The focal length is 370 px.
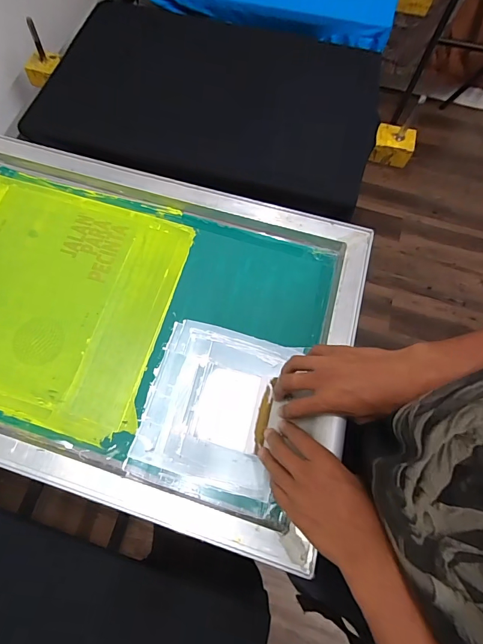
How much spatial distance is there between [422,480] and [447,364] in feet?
0.46

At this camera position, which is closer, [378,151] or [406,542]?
[406,542]

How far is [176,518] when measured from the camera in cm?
40.6

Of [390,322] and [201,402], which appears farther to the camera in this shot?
[390,322]

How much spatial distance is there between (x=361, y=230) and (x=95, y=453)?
49.5 centimetres

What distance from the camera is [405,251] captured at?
1.69m

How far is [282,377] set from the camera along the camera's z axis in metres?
0.42

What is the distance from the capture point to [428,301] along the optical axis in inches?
62.44

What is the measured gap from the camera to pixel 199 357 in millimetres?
503

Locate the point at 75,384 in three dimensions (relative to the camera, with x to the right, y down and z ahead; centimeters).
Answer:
(-23.1, 8.5, 46.8)

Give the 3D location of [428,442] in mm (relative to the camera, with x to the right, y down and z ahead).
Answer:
(126, 85, 275)

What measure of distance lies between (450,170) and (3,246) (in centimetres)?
199.4

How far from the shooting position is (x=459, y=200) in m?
1.82

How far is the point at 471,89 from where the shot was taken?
196.7 cm

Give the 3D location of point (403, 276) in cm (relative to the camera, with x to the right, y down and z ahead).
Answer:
(64.4, -18.8, 163.0)

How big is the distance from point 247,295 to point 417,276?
1299 mm

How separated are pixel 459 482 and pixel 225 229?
45.2cm

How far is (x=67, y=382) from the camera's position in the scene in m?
0.47

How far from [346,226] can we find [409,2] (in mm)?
733

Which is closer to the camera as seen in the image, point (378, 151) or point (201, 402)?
point (201, 402)

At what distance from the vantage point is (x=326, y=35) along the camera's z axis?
852 mm

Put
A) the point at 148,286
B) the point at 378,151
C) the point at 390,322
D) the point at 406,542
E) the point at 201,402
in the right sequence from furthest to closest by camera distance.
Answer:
1. the point at 390,322
2. the point at 378,151
3. the point at 148,286
4. the point at 201,402
5. the point at 406,542

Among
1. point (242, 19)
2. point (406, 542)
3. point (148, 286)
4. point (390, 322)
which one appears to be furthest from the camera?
point (390, 322)
